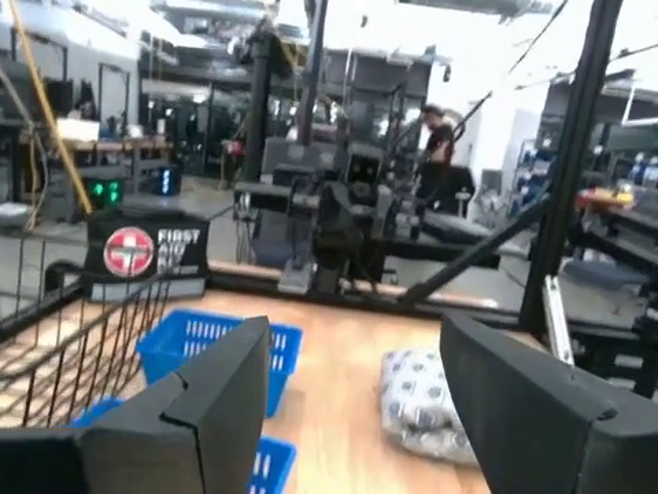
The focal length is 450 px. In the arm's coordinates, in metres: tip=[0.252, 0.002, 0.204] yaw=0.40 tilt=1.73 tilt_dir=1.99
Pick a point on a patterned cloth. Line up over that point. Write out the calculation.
Patterned cloth: pixel (418, 413)
Spot straight below the gripper: below the image
Error right in the image: about 0.102 m
Error up in the image: about 0.255 m
Image right, in the arm's axes = (cos(yaw), sin(yaw)) = (cos(0.40), sin(0.40)) = (0.921, 0.389)
Image up, in the arm's axes = (-sin(yaw), cos(yaw)) = (-0.389, 0.921)
Move = error right * image right + error up * image up = 0.102 * (0.921, 0.389) + 0.255 * (-0.389, 0.921) = (-0.005, 0.275) m
New position = tip + move = (0.252, 0.002) + (-0.005, 0.275) = (0.247, 0.277) m
Distance to move = sqrt((-0.005)^2 + 0.275^2) = 0.275 m
Lined up to begin with (within 0.02 m)? 0.275 >= 0.02, so no
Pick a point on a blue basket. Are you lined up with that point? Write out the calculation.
Blue basket: pixel (188, 330)
Spot straight below the gripper: below the image
Error right in the image: about -0.136 m
Error up in the image: about 0.377 m
Image right, in the arm's axes = (cos(yaw), sin(yaw)) = (cos(0.40), sin(0.40)) = (0.921, 0.389)
Image up, in the arm's axes = (-sin(yaw), cos(yaw)) = (-0.389, 0.921)
Move = error right * image right + error up * image up = -0.136 * (0.921, 0.389) + 0.377 * (-0.389, 0.921) = (-0.272, 0.294) m
New position = tip + move = (0.252, 0.002) + (-0.272, 0.294) = (-0.020, 0.296) m
Distance to move = sqrt((-0.272)^2 + 0.294^2) = 0.401 m
Lined up (within 0.02 m)? 0.401 >= 0.02, so no
